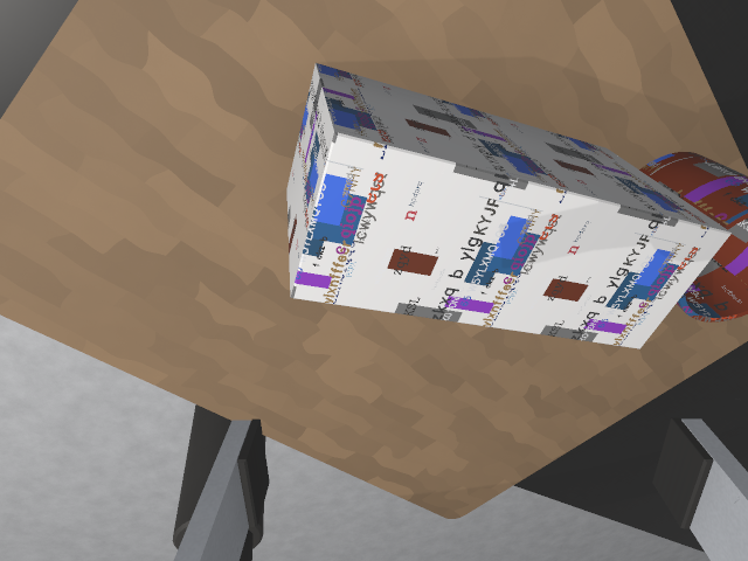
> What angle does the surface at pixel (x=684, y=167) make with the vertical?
3 degrees.
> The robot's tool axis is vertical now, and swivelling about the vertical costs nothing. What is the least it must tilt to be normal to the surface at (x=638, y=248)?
0 degrees.
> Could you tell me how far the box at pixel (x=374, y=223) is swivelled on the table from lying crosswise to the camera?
17 degrees.
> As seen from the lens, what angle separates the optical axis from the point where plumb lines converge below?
37 degrees.
